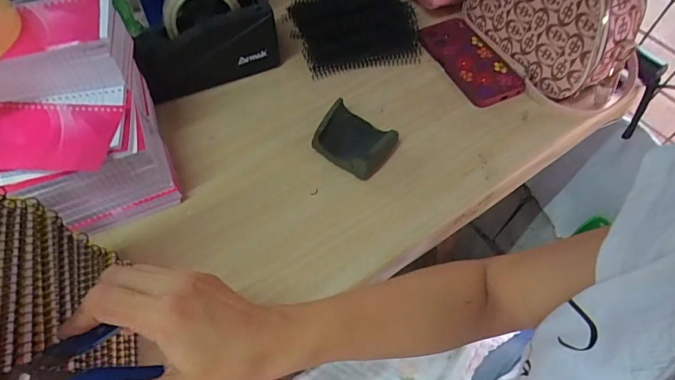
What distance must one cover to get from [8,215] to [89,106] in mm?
176

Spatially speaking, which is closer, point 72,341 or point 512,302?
point 72,341

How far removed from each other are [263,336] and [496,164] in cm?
37.4

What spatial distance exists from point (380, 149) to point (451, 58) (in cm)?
23.1

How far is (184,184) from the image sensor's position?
488mm

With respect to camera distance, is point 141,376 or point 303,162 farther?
point 303,162

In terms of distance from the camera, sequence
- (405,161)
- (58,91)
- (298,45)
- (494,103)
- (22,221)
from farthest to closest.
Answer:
(298,45)
(494,103)
(405,161)
(58,91)
(22,221)

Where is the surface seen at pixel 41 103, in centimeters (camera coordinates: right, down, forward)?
(-29.8, -8.7, 41.3)

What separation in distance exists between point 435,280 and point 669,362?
17.3cm

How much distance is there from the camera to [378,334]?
0.308m

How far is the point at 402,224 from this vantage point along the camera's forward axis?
0.468 metres

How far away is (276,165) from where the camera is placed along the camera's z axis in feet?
1.689

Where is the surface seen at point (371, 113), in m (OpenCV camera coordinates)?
(0.046, -0.104, 0.556)

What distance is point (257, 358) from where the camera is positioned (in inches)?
9.93

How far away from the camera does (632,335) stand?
0.223m

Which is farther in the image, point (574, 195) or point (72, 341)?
point (574, 195)

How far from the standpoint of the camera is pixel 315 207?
48.0 centimetres

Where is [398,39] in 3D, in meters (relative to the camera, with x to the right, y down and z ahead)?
(0.094, -0.233, 0.633)

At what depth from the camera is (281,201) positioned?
48.1 centimetres

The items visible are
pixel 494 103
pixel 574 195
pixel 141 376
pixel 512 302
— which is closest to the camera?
pixel 141 376

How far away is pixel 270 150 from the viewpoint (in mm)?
527

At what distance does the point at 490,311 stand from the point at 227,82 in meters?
0.456

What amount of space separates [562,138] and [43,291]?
1.893ft
